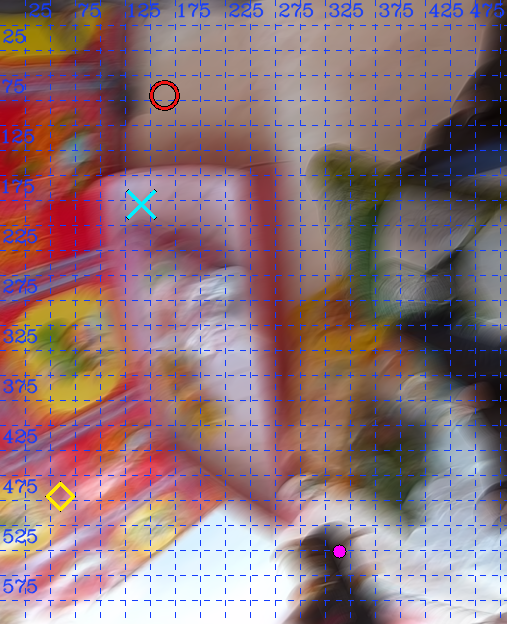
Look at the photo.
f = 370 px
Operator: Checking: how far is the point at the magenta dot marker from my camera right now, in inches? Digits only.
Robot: 6.9
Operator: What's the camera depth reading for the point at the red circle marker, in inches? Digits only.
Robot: 8.6
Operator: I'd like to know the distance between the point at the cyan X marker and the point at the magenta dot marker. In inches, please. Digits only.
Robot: 10.9
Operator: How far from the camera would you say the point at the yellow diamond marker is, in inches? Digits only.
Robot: 12.2
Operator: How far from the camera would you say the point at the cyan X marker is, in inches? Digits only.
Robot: 10.7
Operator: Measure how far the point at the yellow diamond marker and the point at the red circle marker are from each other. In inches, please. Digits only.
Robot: 15.0
